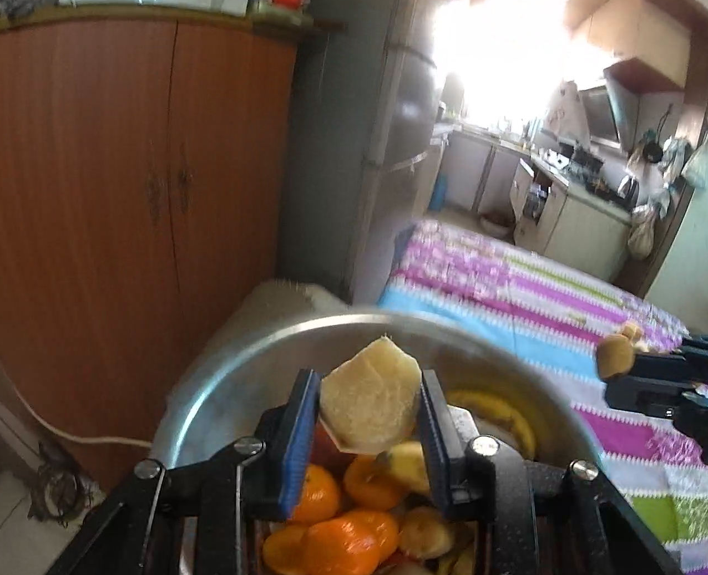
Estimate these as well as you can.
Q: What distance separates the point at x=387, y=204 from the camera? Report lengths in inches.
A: 41 inches
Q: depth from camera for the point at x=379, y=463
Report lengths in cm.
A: 17 centimeters
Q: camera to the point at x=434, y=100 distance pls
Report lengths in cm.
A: 112 centimeters
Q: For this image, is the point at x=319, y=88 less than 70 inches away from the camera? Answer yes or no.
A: Yes
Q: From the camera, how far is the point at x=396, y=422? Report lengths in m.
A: 0.10 meters
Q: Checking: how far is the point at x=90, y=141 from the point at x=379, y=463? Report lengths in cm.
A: 54 centimeters
